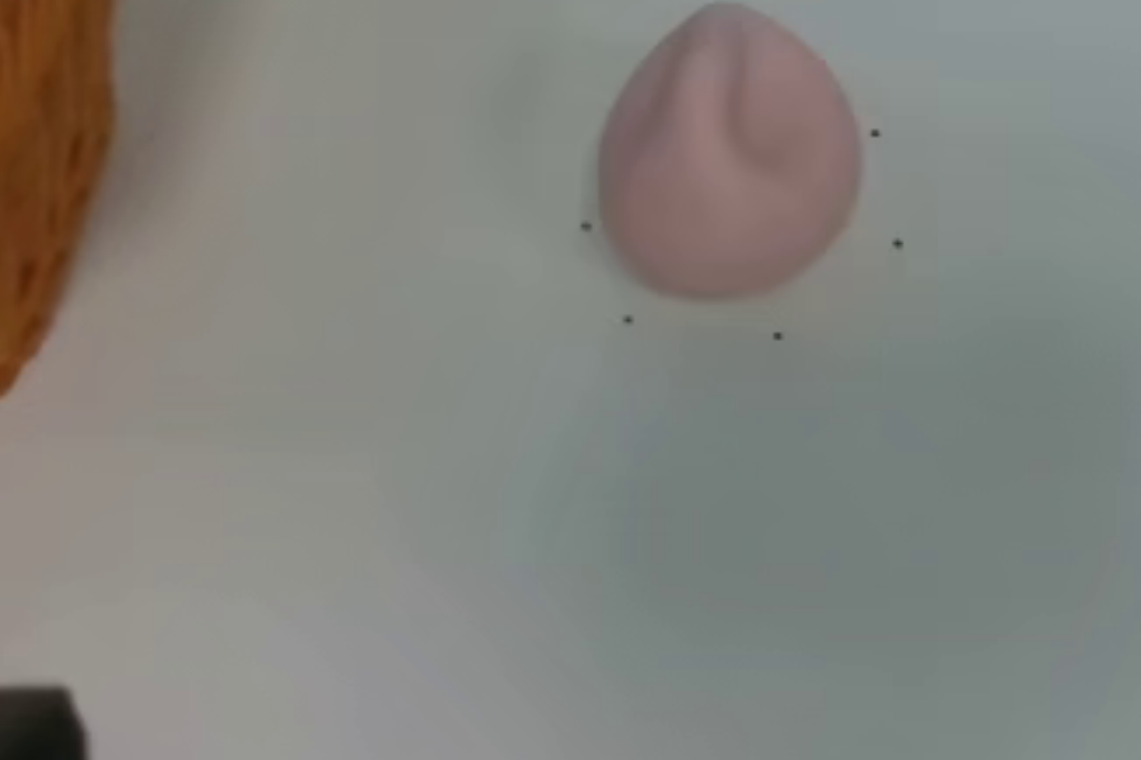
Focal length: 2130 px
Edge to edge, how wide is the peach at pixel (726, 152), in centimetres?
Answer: 6.7 cm
